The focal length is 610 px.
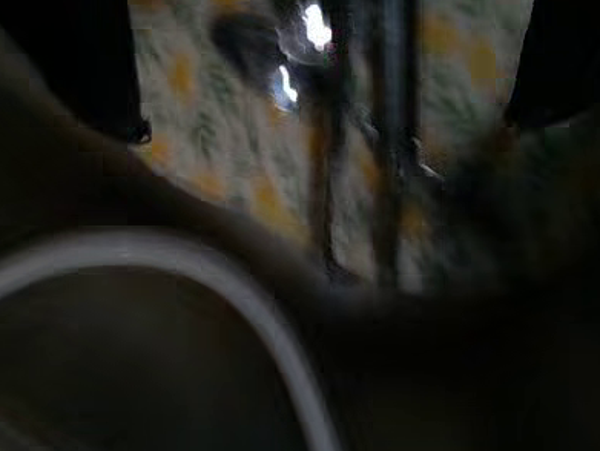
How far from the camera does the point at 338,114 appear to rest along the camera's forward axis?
291mm

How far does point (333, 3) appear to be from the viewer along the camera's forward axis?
0.261m

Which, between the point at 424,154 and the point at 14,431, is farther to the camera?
the point at 424,154

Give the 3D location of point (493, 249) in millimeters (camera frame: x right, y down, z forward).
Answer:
(96, 12, 309)

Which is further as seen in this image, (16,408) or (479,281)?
(479,281)

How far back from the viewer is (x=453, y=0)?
254mm

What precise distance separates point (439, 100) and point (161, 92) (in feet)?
0.445

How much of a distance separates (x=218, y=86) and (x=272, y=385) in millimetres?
144

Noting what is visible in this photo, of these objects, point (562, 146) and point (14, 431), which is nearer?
point (14, 431)

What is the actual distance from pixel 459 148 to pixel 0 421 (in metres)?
0.226

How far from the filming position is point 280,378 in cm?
27.5

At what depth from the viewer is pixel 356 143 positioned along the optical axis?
0.975ft

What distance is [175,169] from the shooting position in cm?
32.5

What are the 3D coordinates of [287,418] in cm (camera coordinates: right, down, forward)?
(-0.6, 8.3, 26.4)

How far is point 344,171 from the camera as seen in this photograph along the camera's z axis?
1.009ft

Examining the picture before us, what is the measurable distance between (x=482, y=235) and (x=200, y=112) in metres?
0.154

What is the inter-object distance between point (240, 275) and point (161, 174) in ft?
0.248

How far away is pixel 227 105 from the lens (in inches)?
11.79

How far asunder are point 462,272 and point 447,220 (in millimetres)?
30

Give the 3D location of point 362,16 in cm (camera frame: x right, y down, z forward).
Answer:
(2.7, -9.1, 26.2)

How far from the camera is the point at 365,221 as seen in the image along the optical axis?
320 millimetres
